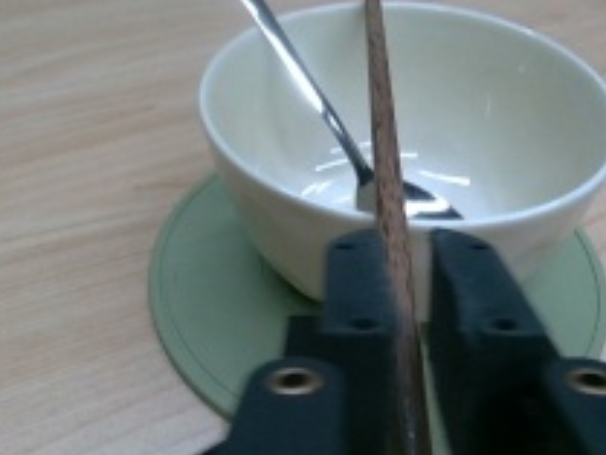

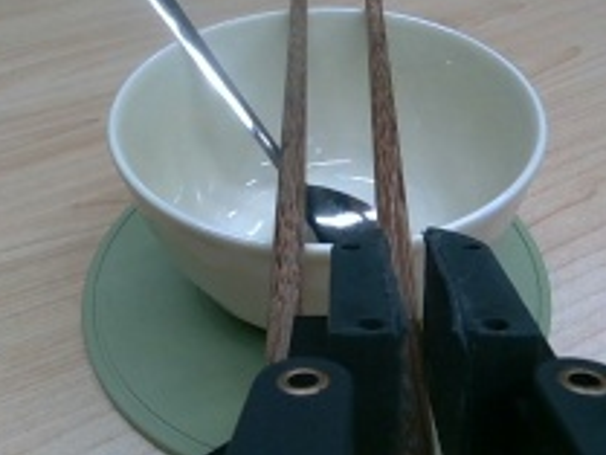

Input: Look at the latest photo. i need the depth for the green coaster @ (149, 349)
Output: 19.9 cm.
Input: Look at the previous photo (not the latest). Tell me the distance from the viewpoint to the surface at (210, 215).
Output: 24.1 cm.
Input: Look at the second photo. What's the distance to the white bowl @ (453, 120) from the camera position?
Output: 21.2 cm.
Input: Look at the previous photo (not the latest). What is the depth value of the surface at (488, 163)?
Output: 22.8 cm.
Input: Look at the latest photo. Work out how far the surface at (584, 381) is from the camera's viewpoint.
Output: 7.0 cm.
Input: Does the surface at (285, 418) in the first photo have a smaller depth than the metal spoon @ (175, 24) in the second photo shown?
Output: Yes.
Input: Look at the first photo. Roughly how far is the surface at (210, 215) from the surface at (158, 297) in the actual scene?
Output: 4.3 cm.
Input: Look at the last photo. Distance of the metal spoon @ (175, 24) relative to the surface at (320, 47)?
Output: 5.2 cm.
